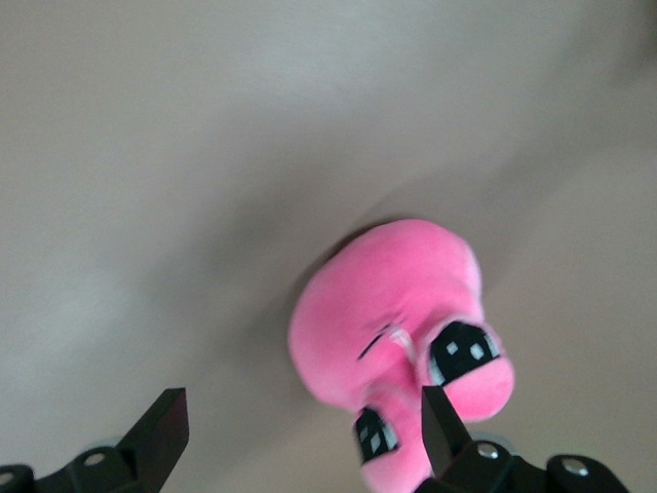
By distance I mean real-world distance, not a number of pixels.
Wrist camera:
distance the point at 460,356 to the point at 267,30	11.8 inches
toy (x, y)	385,298
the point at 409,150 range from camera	14.9 inches
